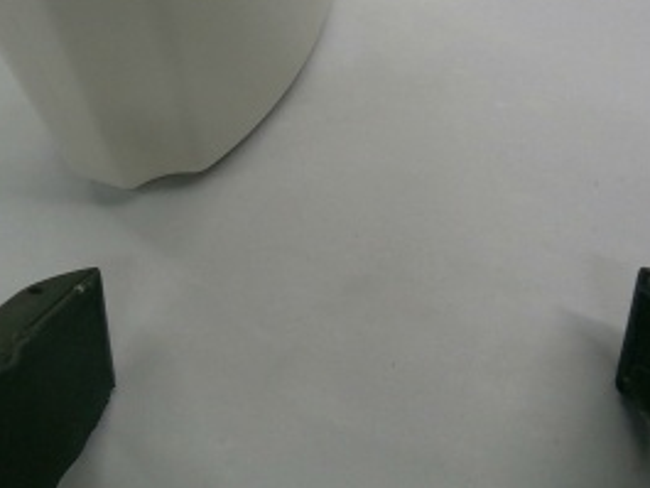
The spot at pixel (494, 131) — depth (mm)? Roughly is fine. I'd say 124 millimetres.
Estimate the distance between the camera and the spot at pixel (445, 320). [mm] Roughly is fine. 103 millimetres or so.
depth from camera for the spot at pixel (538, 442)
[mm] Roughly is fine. Estimated at 93 millimetres.
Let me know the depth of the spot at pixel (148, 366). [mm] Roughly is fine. It's 98 millimetres away.
